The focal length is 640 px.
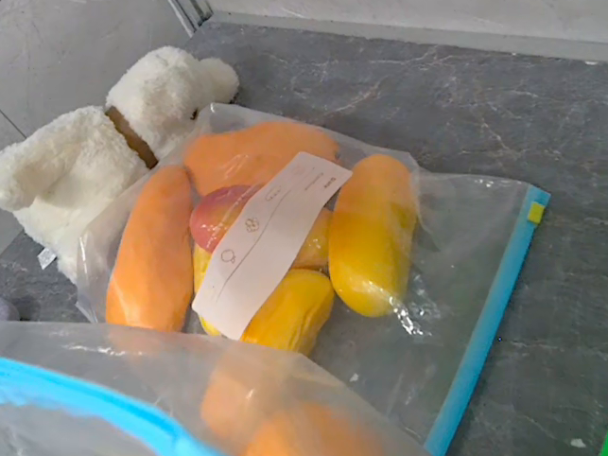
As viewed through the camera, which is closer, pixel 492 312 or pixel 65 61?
pixel 492 312

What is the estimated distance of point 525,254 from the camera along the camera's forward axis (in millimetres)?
410

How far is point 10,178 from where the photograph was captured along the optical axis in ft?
1.82

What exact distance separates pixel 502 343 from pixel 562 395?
44mm

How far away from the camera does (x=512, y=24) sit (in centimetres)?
55.2

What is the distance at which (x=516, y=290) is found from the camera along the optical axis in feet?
1.34

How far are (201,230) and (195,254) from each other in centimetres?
3.7

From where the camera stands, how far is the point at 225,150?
523mm

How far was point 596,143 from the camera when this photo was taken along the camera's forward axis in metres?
0.44

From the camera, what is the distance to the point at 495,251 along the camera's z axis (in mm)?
417

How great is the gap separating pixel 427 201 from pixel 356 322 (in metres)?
0.10

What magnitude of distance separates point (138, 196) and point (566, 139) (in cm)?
34.9

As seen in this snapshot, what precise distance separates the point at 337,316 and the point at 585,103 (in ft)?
0.77

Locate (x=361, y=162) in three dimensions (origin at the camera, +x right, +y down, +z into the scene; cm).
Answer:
(4.1, -4.6, 46.3)

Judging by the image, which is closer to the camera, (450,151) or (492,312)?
(492,312)

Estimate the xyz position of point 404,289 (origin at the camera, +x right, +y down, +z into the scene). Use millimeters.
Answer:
(64, 36, 423)

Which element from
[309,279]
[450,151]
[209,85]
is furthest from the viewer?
[209,85]

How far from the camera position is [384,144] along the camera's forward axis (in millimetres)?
540

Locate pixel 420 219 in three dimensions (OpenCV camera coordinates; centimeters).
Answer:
(7.9, -0.7, 44.4)

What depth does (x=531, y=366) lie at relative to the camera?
0.38 meters

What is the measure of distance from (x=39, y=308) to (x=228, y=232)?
11.55 inches

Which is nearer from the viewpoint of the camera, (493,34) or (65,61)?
(493,34)

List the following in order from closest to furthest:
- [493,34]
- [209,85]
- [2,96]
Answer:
[493,34], [209,85], [2,96]
